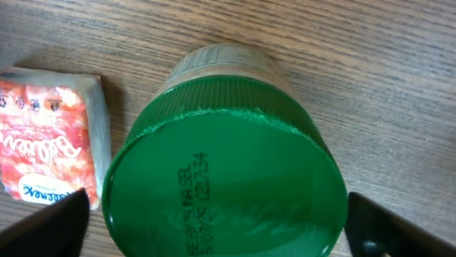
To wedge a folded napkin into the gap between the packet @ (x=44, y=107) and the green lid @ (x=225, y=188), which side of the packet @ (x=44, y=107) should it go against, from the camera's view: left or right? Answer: right
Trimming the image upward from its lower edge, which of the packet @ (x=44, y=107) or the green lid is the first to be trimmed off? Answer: the green lid
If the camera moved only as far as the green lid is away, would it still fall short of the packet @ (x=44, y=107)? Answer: yes
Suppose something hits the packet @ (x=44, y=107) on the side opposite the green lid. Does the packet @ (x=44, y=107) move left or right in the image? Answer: right
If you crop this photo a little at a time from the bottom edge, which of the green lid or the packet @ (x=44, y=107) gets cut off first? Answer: the green lid
